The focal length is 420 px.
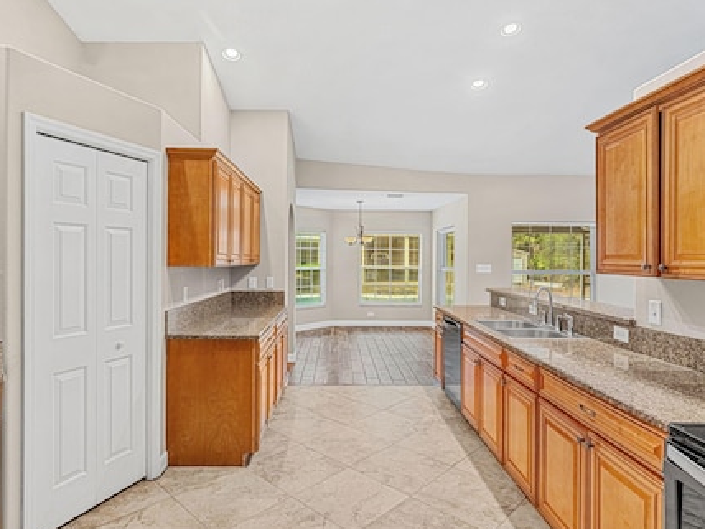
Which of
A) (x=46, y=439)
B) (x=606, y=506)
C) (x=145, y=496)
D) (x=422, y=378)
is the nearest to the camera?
(x=606, y=506)

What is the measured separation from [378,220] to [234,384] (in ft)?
22.4

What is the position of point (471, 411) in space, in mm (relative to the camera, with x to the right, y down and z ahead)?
(965, 1198, 3483)

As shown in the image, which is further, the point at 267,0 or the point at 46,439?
the point at 267,0

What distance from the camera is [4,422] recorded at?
1.94 m

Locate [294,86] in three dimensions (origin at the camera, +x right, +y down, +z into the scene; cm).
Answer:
(-63, -187, 449)

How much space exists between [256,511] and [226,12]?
3535mm

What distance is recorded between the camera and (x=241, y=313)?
167 inches

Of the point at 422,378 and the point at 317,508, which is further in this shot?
the point at 422,378

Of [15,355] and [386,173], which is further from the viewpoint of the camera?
[386,173]

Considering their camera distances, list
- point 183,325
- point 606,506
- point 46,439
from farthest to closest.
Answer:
point 183,325 → point 46,439 → point 606,506

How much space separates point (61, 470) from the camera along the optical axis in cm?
219

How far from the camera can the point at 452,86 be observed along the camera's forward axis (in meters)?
4.56

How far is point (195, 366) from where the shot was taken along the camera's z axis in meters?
2.88

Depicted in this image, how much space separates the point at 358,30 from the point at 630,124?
7.60ft

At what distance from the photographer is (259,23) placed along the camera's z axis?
11.3ft

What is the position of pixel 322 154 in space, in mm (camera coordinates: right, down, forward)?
(-475, -1656, 6399)

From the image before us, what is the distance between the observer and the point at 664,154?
77.5 inches

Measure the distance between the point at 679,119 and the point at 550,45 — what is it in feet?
7.97

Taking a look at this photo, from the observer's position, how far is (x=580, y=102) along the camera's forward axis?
494 centimetres

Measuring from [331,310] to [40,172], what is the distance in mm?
7541

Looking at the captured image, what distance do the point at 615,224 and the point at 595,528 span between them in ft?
4.76

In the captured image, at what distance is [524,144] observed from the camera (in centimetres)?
598
